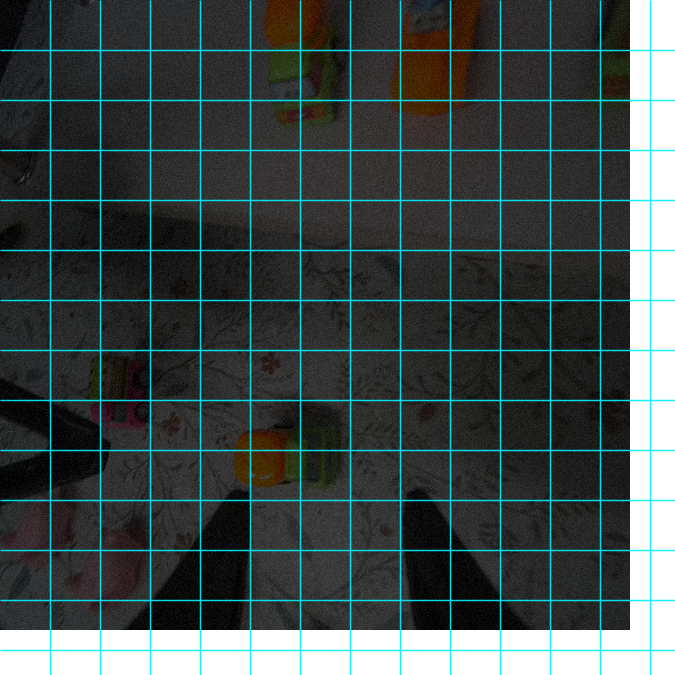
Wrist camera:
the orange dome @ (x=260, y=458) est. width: 28 mm
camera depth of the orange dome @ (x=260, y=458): 179 mm
